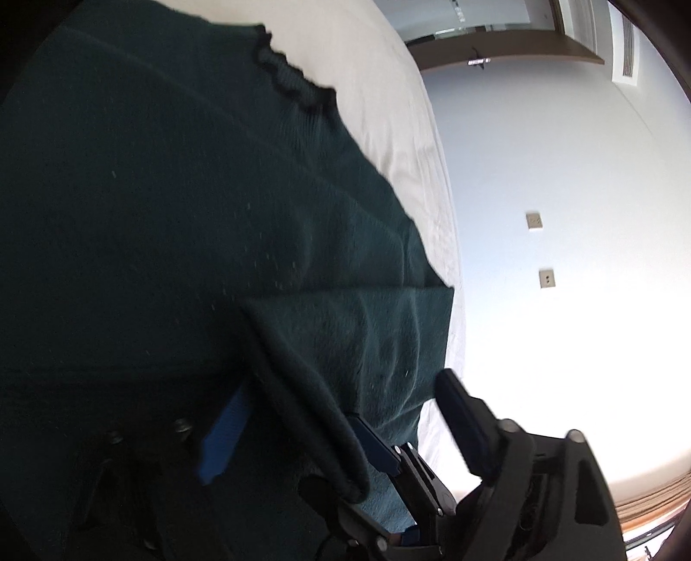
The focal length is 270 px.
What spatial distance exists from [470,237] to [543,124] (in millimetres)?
1013

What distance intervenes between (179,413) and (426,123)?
0.792 metres

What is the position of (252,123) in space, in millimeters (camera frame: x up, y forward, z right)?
(94, 113, -50)

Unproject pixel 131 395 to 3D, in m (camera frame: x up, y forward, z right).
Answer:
(-0.033, 0.063, -0.072)

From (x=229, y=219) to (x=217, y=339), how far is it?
1.97 inches

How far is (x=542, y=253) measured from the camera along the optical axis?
110.5cm

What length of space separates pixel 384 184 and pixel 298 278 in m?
0.164

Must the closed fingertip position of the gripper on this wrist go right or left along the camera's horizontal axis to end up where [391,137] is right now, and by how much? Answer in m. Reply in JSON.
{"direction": "right", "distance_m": 0.065}

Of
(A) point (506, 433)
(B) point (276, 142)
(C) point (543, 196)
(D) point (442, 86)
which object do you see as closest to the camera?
(A) point (506, 433)

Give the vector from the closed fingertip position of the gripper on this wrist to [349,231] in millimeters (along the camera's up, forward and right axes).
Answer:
(83, 56, 2)

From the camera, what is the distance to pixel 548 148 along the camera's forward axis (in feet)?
3.508

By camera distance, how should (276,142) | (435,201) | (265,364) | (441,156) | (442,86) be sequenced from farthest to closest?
(442,86) → (441,156) → (435,201) → (276,142) → (265,364)

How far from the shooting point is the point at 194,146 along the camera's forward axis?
0.267ft

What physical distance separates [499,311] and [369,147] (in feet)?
4.086

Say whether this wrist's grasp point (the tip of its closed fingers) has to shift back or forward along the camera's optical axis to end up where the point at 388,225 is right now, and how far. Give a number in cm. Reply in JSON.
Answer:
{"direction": "forward", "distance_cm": 11.7}

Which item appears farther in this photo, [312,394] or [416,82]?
[416,82]

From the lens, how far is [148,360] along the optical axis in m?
0.070

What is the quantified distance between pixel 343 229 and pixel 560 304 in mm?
1396

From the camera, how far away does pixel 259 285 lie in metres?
0.118

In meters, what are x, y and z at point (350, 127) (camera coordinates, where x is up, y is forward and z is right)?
(0.173, 0.229, 0.003)

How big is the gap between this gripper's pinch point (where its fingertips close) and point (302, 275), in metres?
0.055

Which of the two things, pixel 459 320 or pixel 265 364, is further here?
pixel 459 320

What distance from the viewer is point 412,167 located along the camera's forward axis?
0.394 m

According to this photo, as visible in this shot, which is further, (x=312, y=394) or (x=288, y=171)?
(x=288, y=171)

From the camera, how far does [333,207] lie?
17.1cm

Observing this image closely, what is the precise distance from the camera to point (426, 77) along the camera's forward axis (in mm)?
1513

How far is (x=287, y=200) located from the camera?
0.437ft
